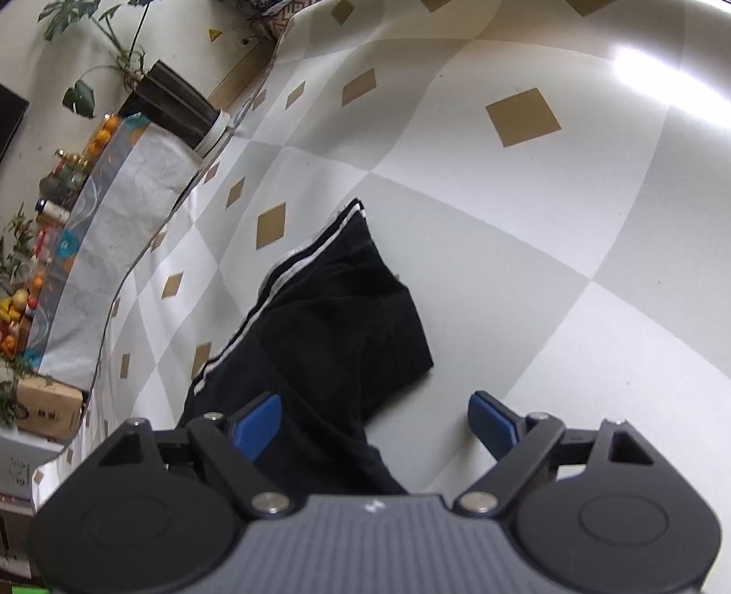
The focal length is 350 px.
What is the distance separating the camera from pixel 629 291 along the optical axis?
13.1cm

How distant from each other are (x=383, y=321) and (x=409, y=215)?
81mm

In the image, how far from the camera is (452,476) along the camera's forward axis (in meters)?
0.146

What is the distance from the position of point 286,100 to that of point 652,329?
0.538 meters

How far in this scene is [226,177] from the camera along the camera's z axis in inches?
21.24

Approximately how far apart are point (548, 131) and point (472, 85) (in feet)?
0.275

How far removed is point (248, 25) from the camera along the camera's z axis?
131.9 centimetres

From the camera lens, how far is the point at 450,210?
0.207m

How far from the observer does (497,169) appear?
0.653ft

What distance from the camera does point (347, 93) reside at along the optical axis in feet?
1.075

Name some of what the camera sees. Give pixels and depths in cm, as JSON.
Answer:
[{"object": "sleeve", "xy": [347, 297], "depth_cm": 21.1}]

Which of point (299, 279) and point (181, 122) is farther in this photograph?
point (181, 122)

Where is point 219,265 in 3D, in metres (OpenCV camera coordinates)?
(-0.186, -0.041, 0.421)

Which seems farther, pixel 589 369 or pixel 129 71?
pixel 129 71

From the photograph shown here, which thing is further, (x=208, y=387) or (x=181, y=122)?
(x=181, y=122)

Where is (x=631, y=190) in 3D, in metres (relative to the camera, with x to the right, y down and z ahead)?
(0.143, -0.060, 0.144)

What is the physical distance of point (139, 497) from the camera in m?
0.049

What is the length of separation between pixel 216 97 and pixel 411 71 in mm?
1596
